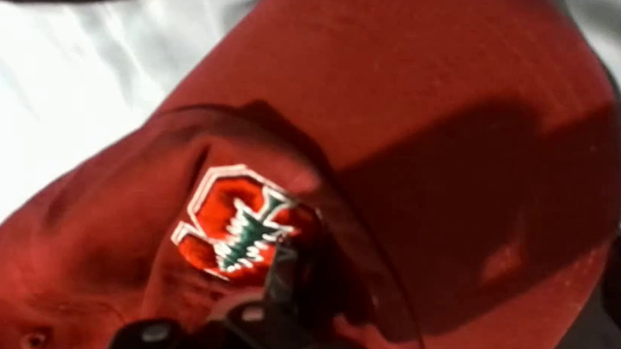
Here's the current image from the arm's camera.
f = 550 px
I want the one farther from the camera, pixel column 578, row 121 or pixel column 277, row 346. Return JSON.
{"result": "pixel column 578, row 121"}
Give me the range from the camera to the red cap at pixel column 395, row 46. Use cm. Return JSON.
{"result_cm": 13.8}
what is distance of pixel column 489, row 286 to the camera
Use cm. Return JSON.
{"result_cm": 14.3}
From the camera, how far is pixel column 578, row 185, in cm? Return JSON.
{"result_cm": 14.2}
